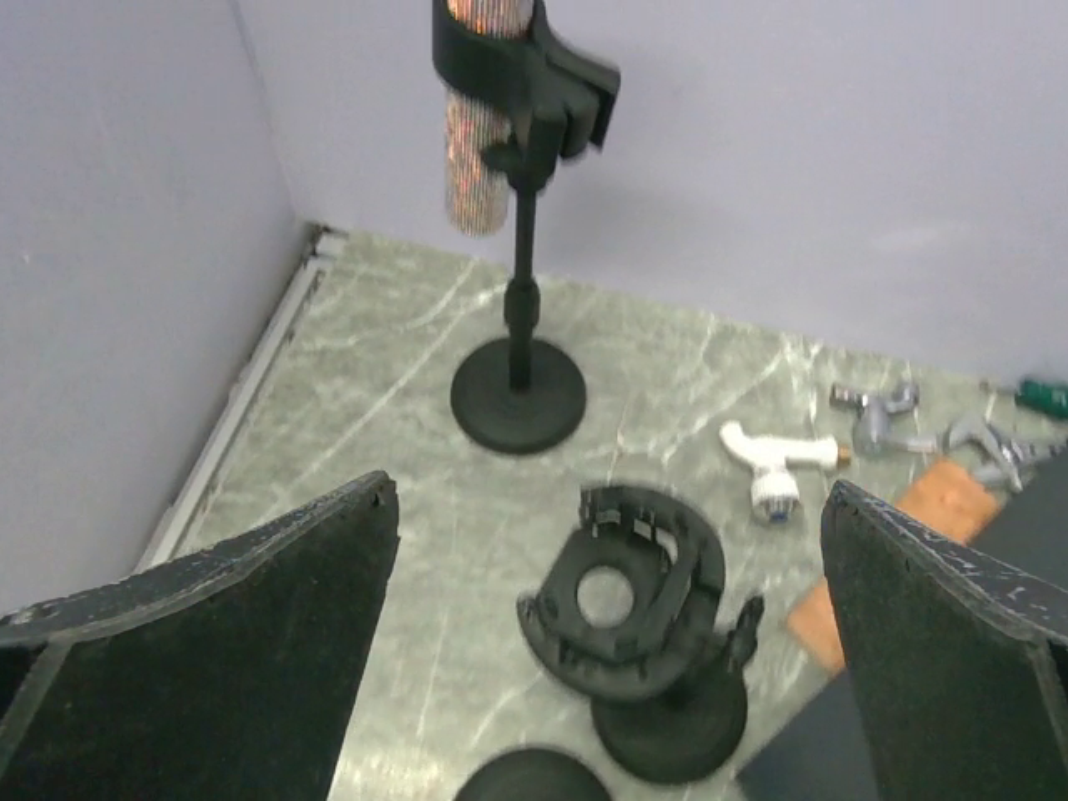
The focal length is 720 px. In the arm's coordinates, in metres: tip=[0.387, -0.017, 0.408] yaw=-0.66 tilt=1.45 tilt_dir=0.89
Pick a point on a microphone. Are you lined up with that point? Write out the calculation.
Microphone: pixel (476, 192)
Spot straight below the gripper: (522, 741)
Error right in the image ≈ -0.063 m
Error up in the image ≈ 0.260 m
Image right, in the arm's axes = (cos(yaw), sin(yaw)) = (cos(-0.66), sin(-0.66)) = (0.790, -0.613)
Image up, in the arm's axes = (-sin(yaw), cos(yaw)) = (0.613, 0.790)
Move = error right × image right + error up × image up = -0.063 × (0.790, -0.613) + 0.260 × (0.613, 0.790) = (0.110, 0.244) m
Goal = tip + move = (0.387, -0.017) + (0.110, 0.244) = (0.497, 0.227) m
Length of the move = √(0.110² + 0.244²) = 0.268 m
Lined up (within 0.02 m)? 0.268 ≥ 0.02, so no
